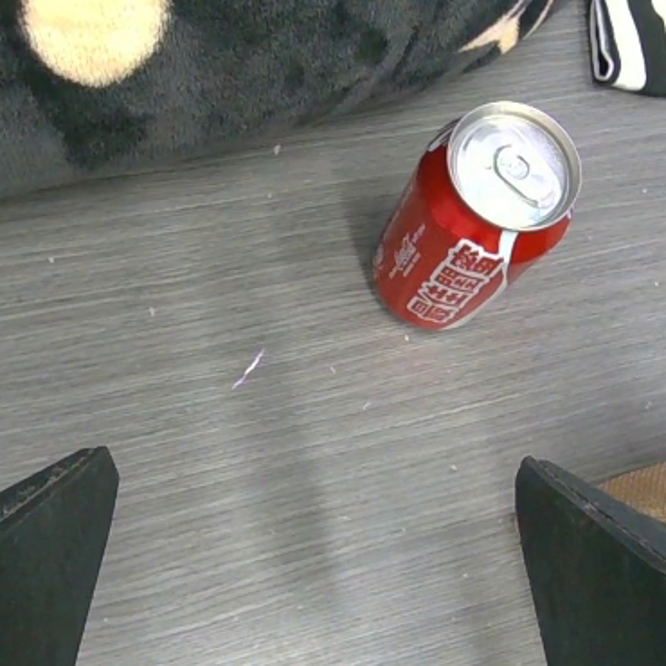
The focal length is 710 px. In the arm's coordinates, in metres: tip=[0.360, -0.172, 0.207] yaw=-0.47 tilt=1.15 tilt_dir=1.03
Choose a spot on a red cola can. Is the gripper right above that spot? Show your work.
Red cola can: pixel (477, 215)
Where the gripper would land: (255, 528)
Gap right in the picture ≈ 0.071 m
Gap up in the picture ≈ 0.108 m
Picture right, in the arm's axes = (cos(yaw), sin(yaw)) = (cos(-0.47), sin(-0.47)) = (0.892, -0.453)
Picture up, in the arm's axes = (-sin(yaw), cos(yaw)) = (0.453, 0.892)
Move = gap right × picture right + gap up × picture up = 0.071 × (0.892, -0.453) + 0.108 × (0.453, 0.892) = (0.112, 0.064) m
New position = tip + move = (0.360, -0.172) + (0.112, 0.064) = (0.472, -0.108) m
Distance to move = √(0.112² + 0.064²) = 0.129 m
Lined up (within 0.02 m)? 0.129 ≥ 0.02, so no
